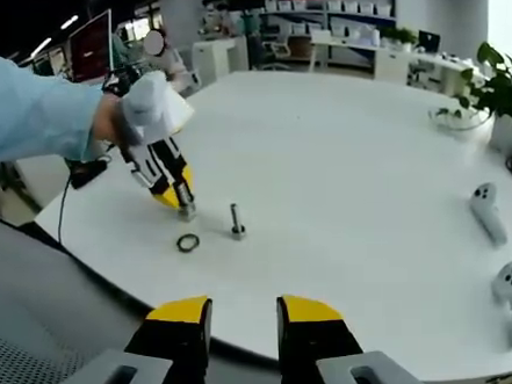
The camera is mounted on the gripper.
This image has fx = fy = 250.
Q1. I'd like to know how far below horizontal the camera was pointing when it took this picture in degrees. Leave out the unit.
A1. 40

